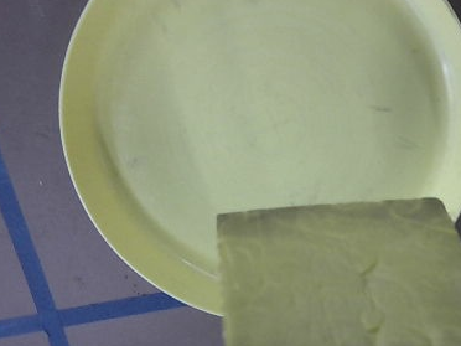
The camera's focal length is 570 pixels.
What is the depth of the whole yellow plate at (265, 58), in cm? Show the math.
True span ≈ 18.0 cm
Edges: (69, 169), (452, 15)
Apparent span = √((452 - 69)² + (169 - 15)²) = 413 px
Distance = focal length × true span / apparent span = 570 × 18.0 / 413 = 24.8 cm
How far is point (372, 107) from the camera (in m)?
0.26
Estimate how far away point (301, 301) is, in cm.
12.9
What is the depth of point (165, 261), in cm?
27.2
